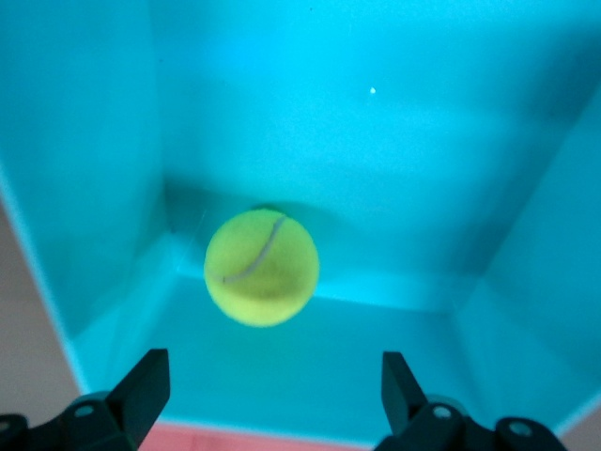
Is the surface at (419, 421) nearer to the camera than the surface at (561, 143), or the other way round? It's the surface at (419, 421).
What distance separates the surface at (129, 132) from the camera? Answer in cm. Approximately 16.6 cm.
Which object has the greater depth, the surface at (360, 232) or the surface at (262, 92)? The surface at (360, 232), I'd say.
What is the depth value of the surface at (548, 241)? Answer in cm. That's 19.6 cm.
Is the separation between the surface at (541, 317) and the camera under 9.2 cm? no
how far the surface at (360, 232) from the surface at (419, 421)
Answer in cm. roughly 14.2 cm
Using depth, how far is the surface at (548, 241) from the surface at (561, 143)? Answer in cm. I get 5.2 cm.
